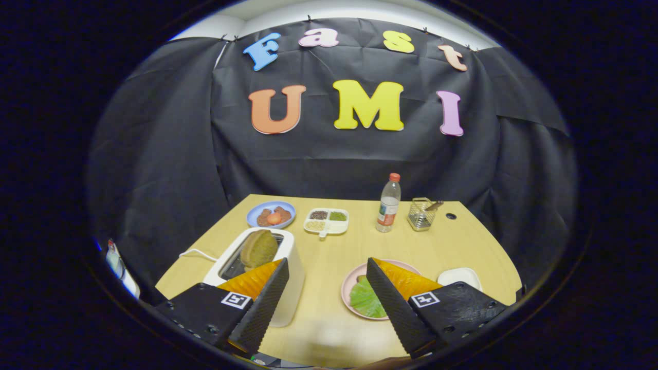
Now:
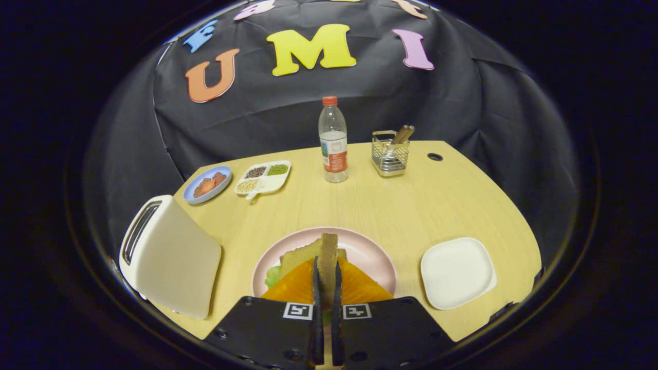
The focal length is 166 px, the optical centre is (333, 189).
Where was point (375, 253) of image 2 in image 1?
hidden
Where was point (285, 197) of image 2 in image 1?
[348, 238]
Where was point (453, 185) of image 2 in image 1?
[460, 237]
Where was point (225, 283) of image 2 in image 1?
[307, 302]
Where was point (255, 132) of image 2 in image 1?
[310, 176]
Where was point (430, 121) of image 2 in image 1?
[451, 183]
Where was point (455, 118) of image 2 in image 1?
[470, 179]
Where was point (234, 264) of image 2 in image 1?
[314, 285]
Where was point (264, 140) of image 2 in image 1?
[316, 184]
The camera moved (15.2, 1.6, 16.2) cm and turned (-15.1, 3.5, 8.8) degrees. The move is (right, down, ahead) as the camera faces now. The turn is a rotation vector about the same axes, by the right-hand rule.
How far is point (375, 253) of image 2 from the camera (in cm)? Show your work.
In image 1: hidden, so can't triangulate
Estimated depth ≈ 23.5 cm
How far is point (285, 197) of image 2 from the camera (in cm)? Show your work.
In image 1: (348, 238)
Lens distortion: too large to triangulate
Estimated depth ≈ 39.5 cm
